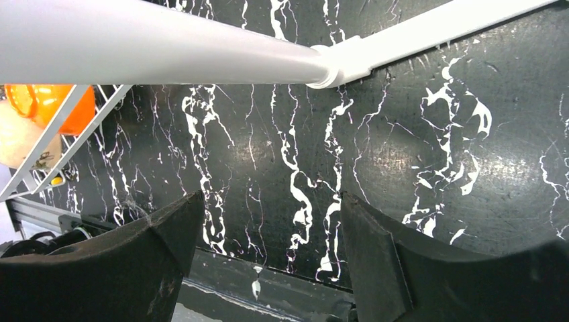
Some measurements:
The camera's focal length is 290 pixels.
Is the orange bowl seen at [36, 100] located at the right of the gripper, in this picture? no
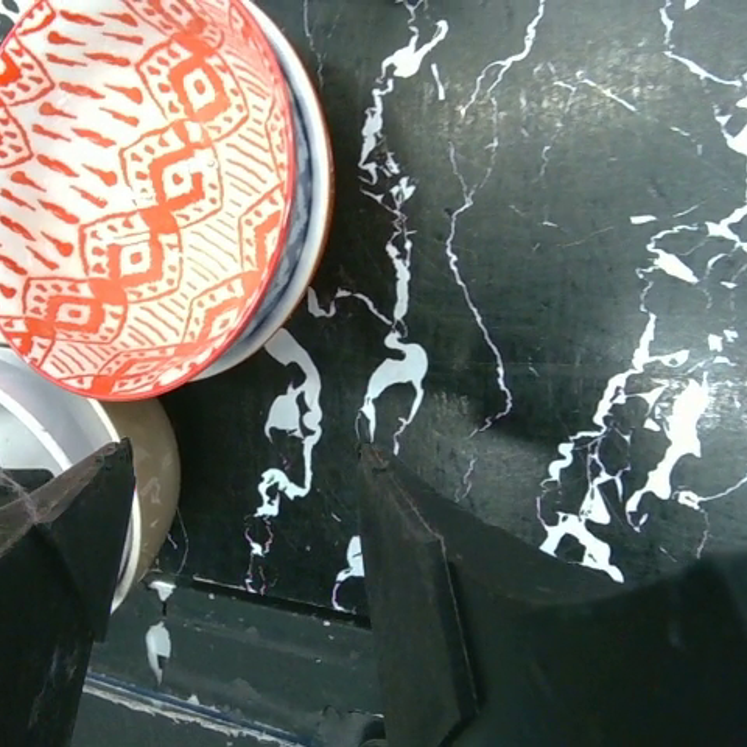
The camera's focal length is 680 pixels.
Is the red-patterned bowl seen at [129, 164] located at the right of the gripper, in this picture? no
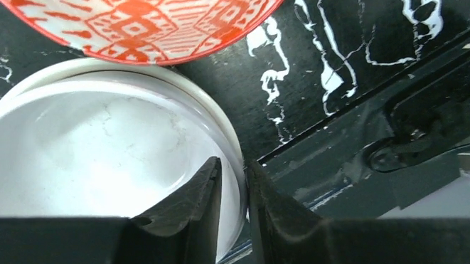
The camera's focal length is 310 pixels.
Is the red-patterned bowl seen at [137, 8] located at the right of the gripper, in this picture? no
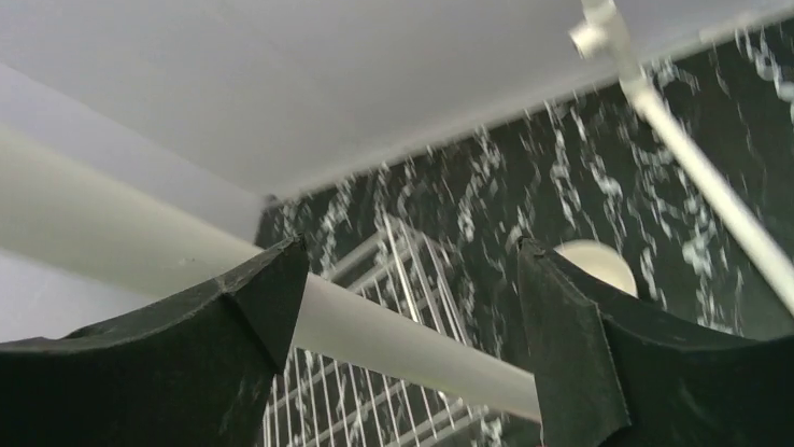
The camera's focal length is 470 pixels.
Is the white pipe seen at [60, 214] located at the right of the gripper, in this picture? no
